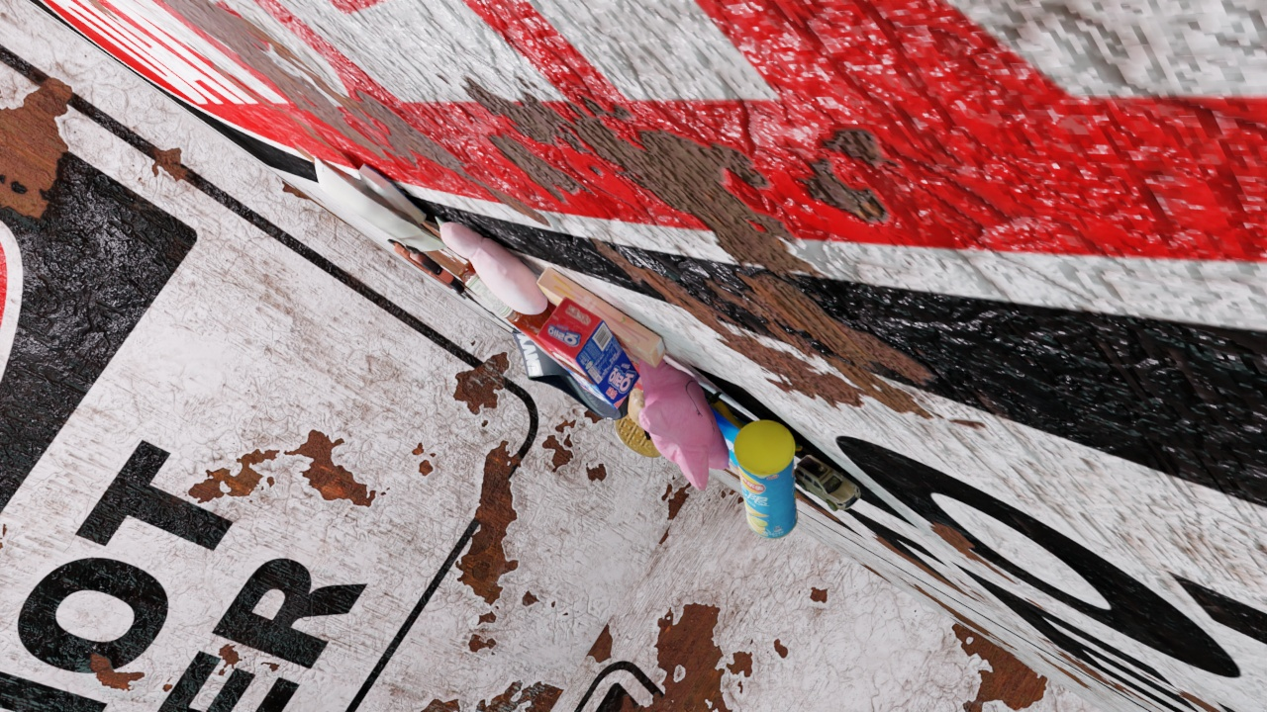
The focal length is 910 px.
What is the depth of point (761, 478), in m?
1.103
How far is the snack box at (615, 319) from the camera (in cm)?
105.0
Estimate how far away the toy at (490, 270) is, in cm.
111.3
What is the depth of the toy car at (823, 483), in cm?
113.4
